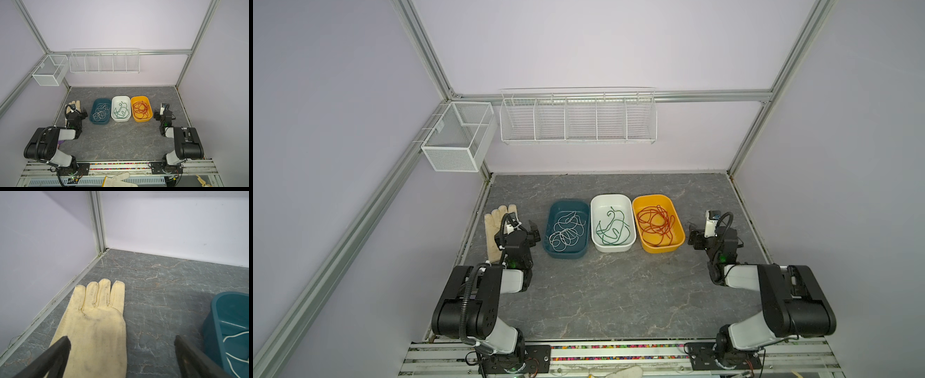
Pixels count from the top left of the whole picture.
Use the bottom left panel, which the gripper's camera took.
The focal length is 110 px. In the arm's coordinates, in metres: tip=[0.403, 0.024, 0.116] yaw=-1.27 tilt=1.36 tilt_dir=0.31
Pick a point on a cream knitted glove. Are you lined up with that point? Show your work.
Cream knitted glove: pixel (98, 328)
Spot straight below the gripper: (121, 373)
Error right in the picture ≈ -0.042 m
Error up in the picture ≈ 0.066 m
Picture right, in the arm's axes = (cos(yaw), sin(yaw)) = (cos(-1.27), sin(-1.27)) = (0.296, -0.955)
Picture up, in the arm's axes = (-sin(yaw), cos(yaw)) = (0.955, 0.296)
Move = error right × picture right + error up × picture up = -0.042 × (0.296, -0.955) + 0.066 × (0.955, 0.296) = (0.051, 0.060) m
Target = tip + move = (0.403, 0.024) + (0.051, 0.060) = (0.454, 0.084) m
Length of the move = √(0.051² + 0.060²) = 0.079 m
Lined up (within 0.02 m)? 0.079 ≥ 0.02, so no
